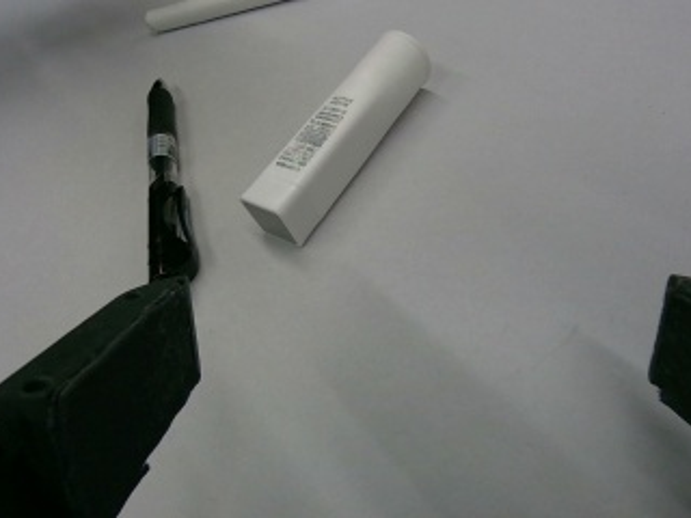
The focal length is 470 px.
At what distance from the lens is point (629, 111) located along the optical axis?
0.151 metres

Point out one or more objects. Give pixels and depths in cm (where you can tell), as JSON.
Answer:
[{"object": "black pen", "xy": [165, 171], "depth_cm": 19.4}, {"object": "white stick", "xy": [210, 11]}]

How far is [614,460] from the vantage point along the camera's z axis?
3.80 inches

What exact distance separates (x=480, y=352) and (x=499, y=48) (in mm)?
136

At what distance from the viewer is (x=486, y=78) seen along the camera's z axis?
18.2 cm

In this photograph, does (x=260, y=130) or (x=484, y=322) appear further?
(x=260, y=130)

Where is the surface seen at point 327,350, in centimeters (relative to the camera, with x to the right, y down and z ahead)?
(-0.5, 2.6, 13.4)

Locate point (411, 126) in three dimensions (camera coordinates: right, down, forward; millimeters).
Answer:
(26, -51, 179)

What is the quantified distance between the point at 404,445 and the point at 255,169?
12.4cm

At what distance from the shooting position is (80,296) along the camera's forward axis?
17.9 cm

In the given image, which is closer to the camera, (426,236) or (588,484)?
(588,484)

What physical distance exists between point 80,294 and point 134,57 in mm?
177

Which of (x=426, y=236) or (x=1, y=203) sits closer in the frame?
(x=426, y=236)

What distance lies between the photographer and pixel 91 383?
0.210 feet

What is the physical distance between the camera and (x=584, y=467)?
0.098 metres

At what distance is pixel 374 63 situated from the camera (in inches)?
6.68

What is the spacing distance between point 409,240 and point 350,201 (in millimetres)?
29

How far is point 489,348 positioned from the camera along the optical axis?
12.0 centimetres
